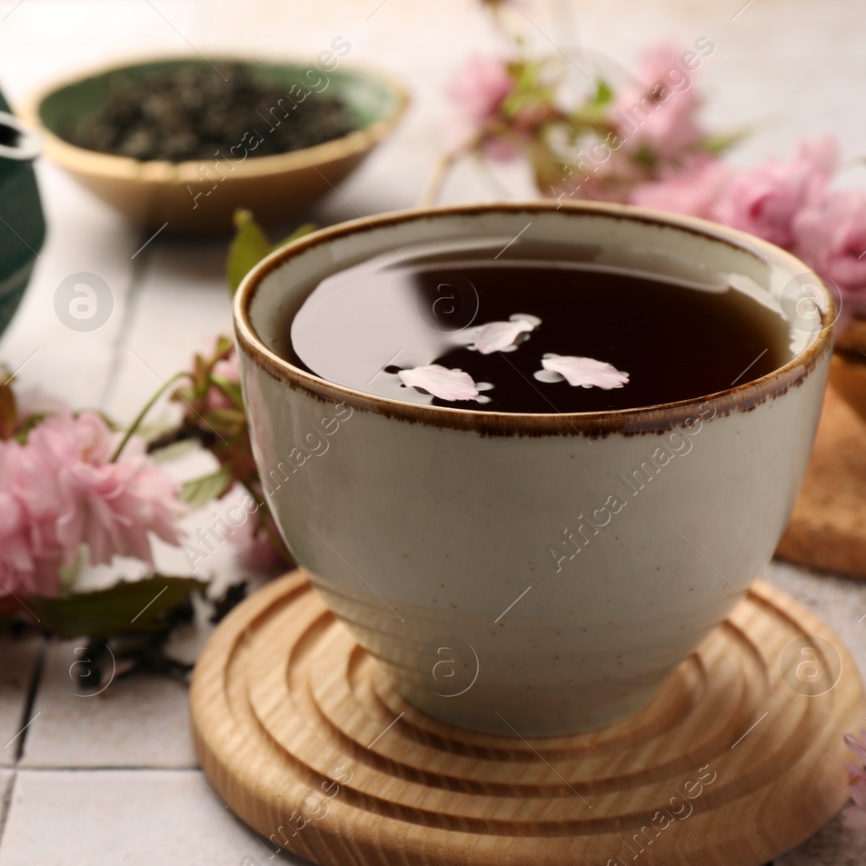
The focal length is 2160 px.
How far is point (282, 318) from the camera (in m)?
0.348
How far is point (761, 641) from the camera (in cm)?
37.2
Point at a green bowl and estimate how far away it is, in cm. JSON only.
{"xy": [217, 177], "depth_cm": 55.9}
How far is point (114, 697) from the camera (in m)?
0.383
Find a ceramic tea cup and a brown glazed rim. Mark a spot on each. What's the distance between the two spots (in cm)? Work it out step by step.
Ceramic tea cup: pixel (532, 494), depth: about 30.8 cm
Brown glazed rim: pixel (521, 419), depth: about 30.2 cm
Gap in the image plane: about 1.1 cm
Depth gap = 30.8 - 30.2 = 0.6 cm
Distance = sqrt(gap in the image plane^2 + depth gap^2) = sqrt(1.1^2 + 0.6^2) = 1.3 cm
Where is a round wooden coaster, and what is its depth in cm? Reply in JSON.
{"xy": [528, 792], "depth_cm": 33.4}
